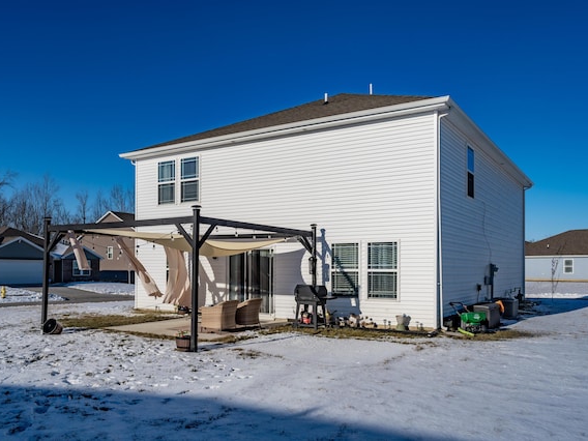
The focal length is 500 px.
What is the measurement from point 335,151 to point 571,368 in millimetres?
7233

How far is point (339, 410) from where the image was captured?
5.28 metres

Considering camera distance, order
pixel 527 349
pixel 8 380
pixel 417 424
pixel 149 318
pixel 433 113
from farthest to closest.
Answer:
1. pixel 149 318
2. pixel 433 113
3. pixel 527 349
4. pixel 8 380
5. pixel 417 424

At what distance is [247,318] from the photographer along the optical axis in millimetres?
11861

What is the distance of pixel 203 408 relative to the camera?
5.42 m

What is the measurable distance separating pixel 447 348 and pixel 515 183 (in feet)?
40.7

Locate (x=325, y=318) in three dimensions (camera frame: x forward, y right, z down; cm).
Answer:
(1180, 74, 230)

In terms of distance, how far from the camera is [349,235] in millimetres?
12263

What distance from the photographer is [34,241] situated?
3801 cm

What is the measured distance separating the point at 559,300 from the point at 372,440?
68.6 ft

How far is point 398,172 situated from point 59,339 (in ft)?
26.6

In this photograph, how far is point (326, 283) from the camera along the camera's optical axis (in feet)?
41.3

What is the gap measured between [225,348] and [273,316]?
4375 mm

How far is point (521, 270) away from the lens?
2041 cm

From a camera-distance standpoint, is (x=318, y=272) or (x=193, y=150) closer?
(x=318, y=272)

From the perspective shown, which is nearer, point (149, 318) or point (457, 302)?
point (457, 302)

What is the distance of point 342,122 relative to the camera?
40.8 feet

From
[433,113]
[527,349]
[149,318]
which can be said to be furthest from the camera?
[149,318]

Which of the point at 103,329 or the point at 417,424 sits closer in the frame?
the point at 417,424

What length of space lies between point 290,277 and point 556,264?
1253 inches

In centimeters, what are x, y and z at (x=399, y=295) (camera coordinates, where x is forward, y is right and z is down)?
(1150, 241, 172)

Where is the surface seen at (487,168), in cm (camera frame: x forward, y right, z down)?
(1541, 596, -161)

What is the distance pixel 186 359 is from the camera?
8042 millimetres
